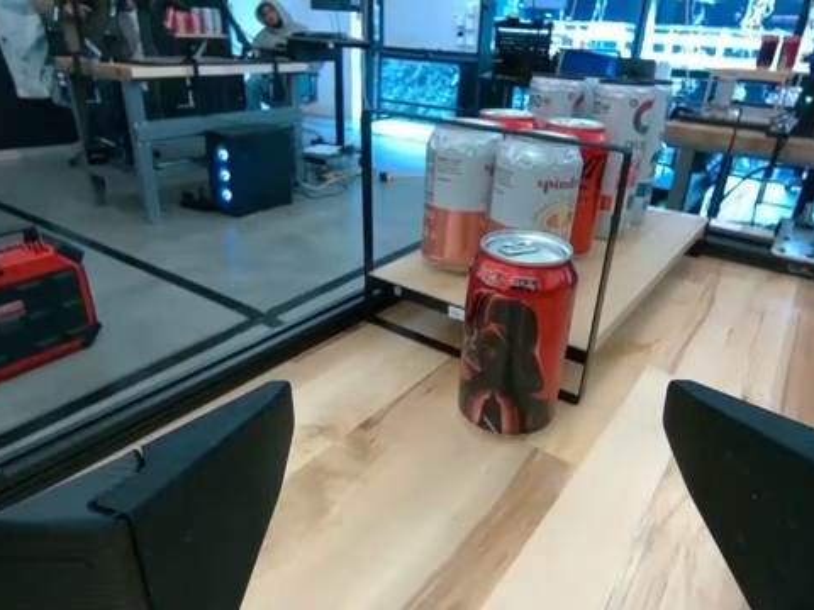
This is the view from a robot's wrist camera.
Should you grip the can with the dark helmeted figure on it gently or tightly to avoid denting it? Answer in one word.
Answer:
Gently
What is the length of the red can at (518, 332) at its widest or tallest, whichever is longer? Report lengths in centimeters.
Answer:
Tip to tip, the red can at (518, 332) measures about 12.7 cm.
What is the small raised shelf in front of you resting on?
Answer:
A wooden tabletop
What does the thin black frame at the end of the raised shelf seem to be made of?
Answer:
It seems to be made of thin black-painted metal.
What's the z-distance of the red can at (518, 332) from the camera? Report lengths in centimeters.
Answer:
The photo places the red can at (518, 332) at a depth of 31.3 cm.
